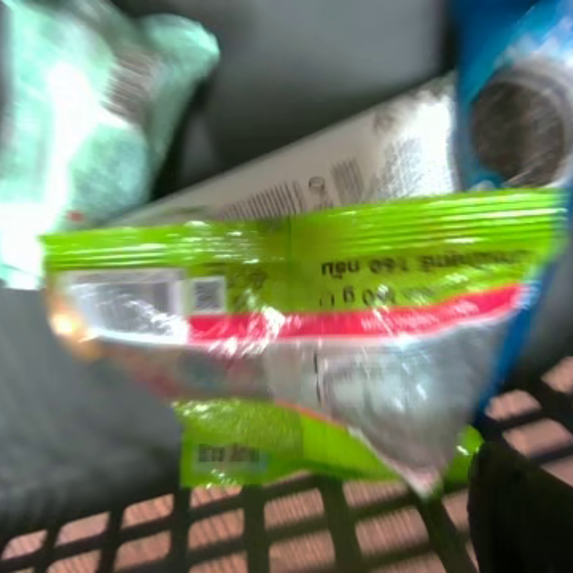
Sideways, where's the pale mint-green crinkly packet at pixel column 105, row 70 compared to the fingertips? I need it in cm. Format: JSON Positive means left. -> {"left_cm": 4.3}
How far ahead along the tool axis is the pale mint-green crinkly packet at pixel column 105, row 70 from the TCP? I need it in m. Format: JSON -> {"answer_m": 0.132}
